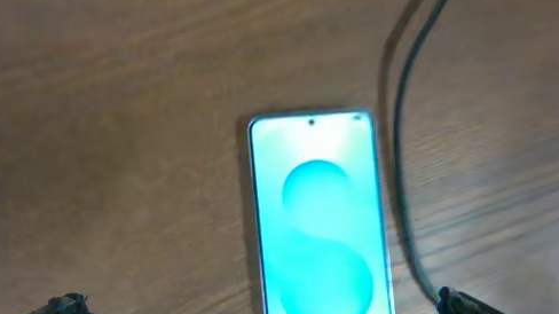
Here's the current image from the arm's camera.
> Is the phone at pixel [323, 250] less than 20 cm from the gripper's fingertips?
yes
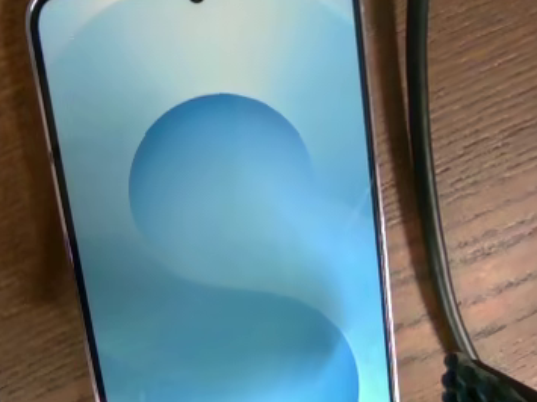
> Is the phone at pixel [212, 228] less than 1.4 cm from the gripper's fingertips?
no
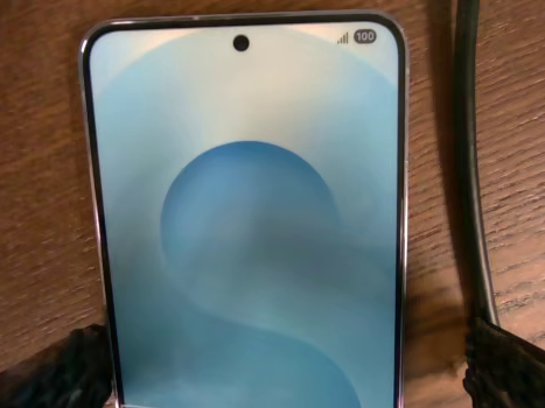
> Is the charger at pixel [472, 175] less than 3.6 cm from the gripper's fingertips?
no
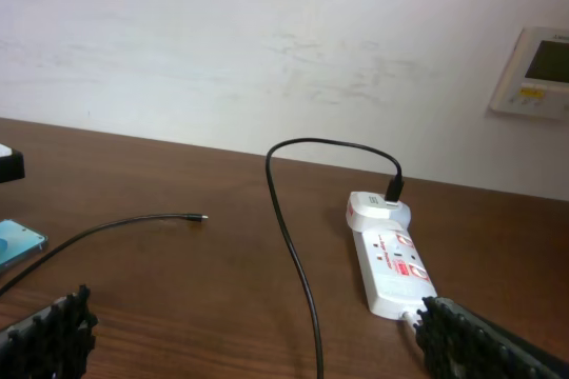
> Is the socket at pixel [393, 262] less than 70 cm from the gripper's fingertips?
yes
